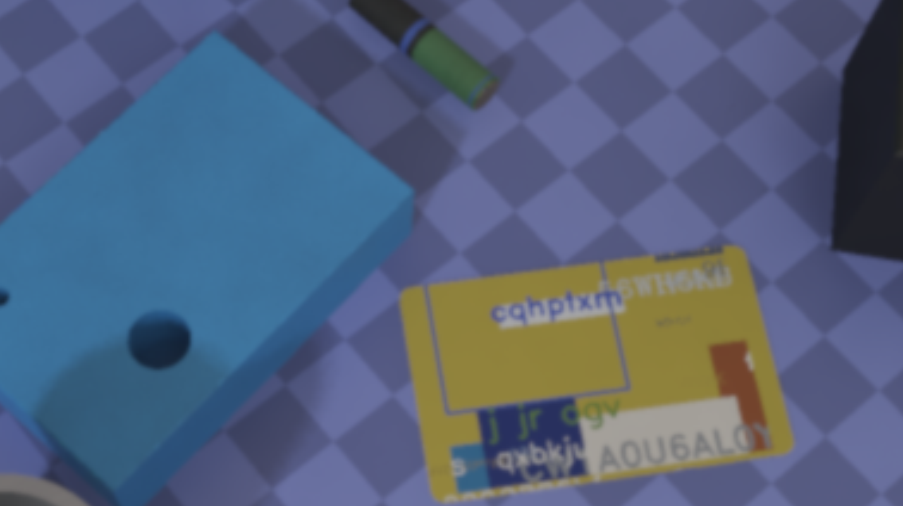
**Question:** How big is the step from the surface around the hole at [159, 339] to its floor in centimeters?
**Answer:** 1.9

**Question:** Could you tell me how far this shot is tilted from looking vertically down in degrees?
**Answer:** 24

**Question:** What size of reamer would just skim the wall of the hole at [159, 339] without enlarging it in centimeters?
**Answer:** 1.4

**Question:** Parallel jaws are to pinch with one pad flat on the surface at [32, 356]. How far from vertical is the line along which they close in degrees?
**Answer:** 0

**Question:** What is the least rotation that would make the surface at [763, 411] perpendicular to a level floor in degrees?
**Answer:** 90

